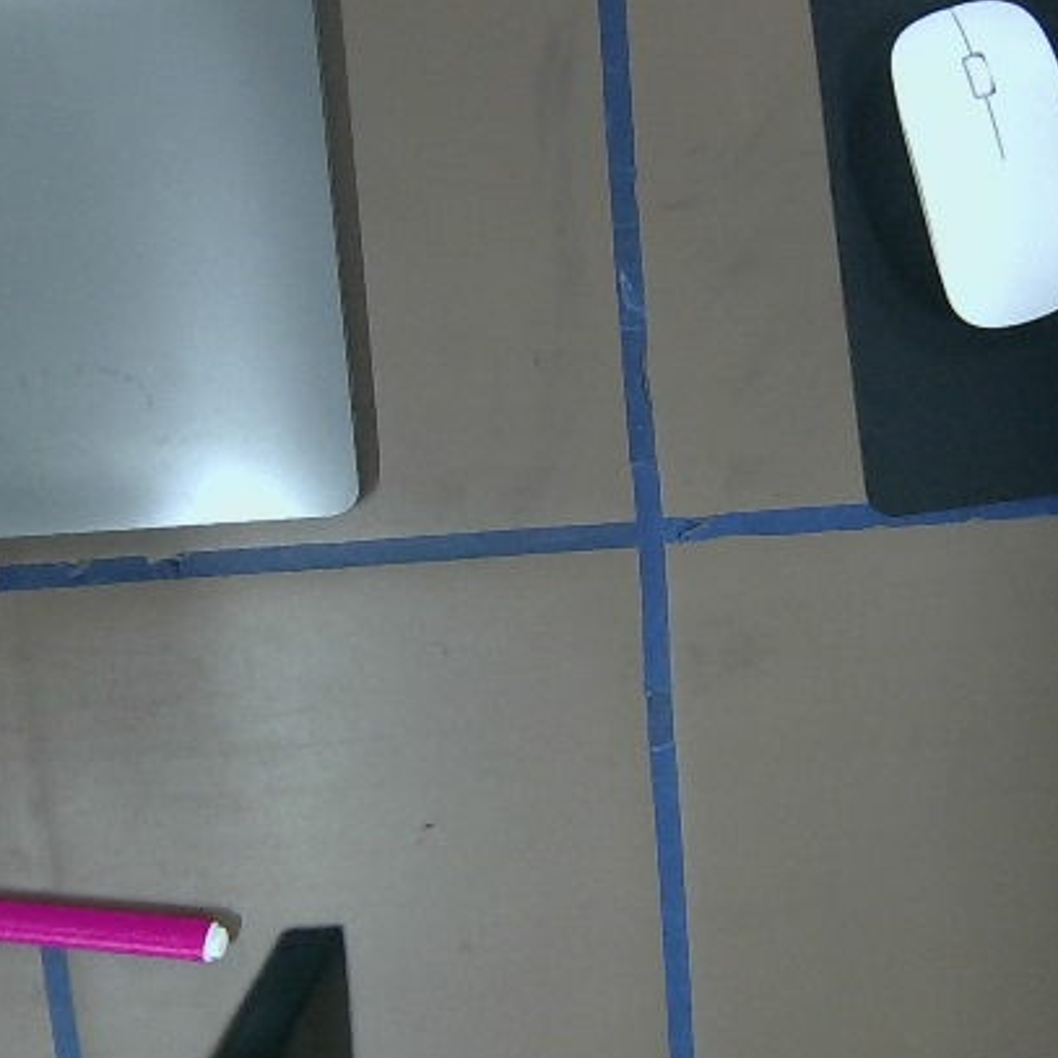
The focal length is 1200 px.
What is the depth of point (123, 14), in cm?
42.4
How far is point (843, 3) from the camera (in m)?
0.430
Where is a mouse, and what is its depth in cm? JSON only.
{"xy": [991, 162], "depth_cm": 41.2}
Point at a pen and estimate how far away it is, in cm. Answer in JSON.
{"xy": [55, 926], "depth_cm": 46.6}
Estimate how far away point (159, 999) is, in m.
0.480
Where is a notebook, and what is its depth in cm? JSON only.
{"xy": [45, 230], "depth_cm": 43.3}
